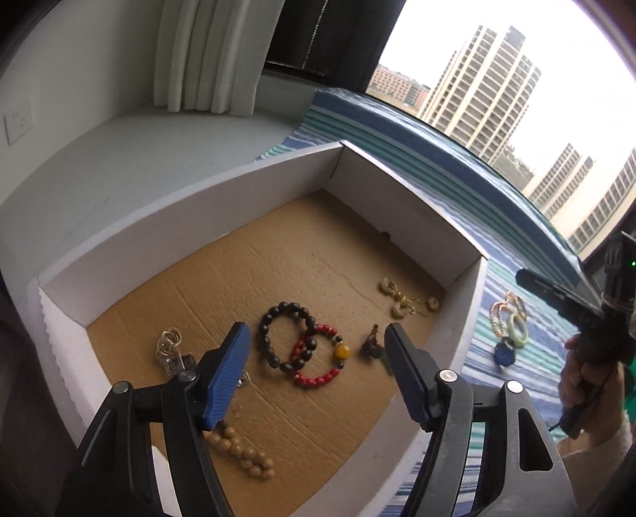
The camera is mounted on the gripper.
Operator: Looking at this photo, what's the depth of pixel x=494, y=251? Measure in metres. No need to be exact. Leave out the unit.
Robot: 0.53
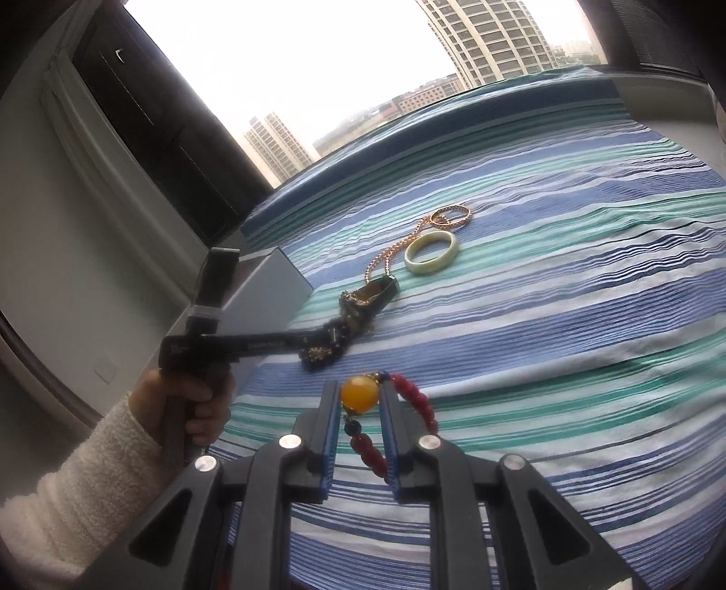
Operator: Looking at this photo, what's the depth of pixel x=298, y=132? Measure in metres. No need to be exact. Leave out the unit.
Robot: 0.82
